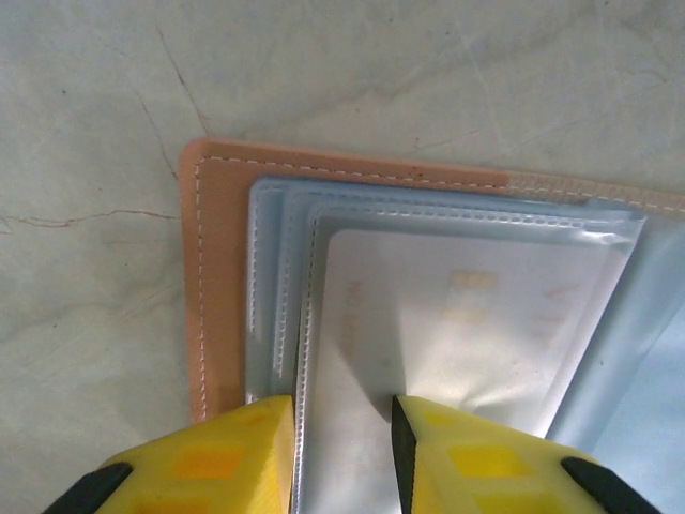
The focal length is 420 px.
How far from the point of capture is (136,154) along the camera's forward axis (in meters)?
0.075

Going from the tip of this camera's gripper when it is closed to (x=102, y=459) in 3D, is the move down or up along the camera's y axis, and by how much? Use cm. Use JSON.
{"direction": "down", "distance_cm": 1.9}

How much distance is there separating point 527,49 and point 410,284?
46 millimetres

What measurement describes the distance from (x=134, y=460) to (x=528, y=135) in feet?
0.281

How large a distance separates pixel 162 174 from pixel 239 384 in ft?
0.168

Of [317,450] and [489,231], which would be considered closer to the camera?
[489,231]

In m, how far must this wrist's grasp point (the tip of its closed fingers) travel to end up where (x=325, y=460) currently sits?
0.021

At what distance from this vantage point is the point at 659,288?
91mm

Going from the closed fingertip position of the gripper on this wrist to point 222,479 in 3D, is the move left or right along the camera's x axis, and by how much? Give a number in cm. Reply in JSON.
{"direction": "left", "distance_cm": 1.8}

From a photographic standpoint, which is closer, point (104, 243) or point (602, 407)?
point (104, 243)

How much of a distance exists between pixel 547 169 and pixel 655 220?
0.088 ft

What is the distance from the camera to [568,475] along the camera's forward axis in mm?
58

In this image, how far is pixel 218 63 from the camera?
6.9 cm

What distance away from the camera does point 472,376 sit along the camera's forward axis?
98 mm

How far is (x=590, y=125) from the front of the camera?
0.076 metres

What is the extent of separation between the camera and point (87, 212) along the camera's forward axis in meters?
0.080

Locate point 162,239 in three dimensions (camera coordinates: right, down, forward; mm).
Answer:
(-35, -4, 83)

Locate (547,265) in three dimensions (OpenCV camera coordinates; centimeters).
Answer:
(4.3, 0.1, 8.6)

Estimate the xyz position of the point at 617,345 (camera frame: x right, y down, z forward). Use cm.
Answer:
(6.5, 2.0, 9.8)

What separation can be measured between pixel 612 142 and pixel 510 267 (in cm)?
2.9

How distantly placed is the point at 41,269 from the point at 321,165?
6.1 centimetres

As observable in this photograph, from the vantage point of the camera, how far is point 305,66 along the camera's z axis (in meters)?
0.070

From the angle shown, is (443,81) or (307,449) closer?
(443,81)

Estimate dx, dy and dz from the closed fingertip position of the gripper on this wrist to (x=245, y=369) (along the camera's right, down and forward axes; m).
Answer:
(-0.022, -0.010, 0.003)

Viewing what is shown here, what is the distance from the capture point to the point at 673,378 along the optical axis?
0.339 ft
